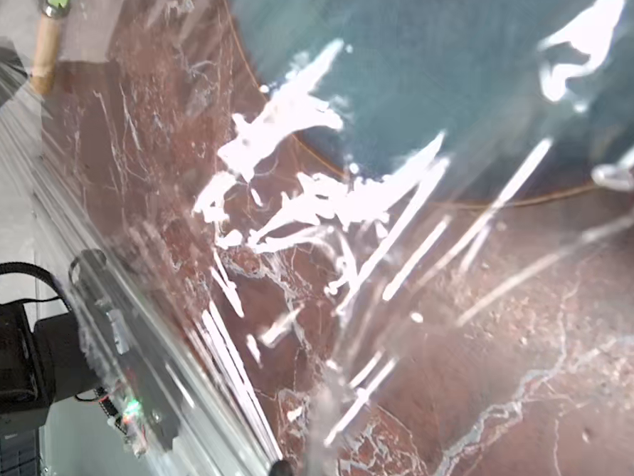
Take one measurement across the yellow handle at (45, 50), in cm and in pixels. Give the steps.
True size ~ 7.4 cm
Opposite edges: (39, 94), (51, 17)
Size in pixels = sqrt((51 - 39)**2 + (94 - 17)**2) = 78 px
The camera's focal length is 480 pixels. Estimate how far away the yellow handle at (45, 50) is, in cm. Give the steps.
Distance = focal length * true size / size in pixels = 480 * 7.4 / 78 = 45.5 cm
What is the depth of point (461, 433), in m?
0.173
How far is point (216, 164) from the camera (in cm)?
28.0
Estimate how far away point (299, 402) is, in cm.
24.4
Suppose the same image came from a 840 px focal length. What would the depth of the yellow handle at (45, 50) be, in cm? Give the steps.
Distance = focal length * true size / size in pixels = 840 * 7.4 / 78 = 79.7 cm
